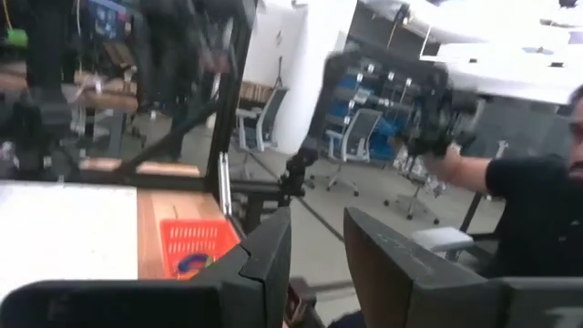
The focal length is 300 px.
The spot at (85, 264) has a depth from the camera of 9.0 in.
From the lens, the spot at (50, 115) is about 21.3 in away.
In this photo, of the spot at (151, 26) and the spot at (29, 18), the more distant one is the spot at (29, 18).
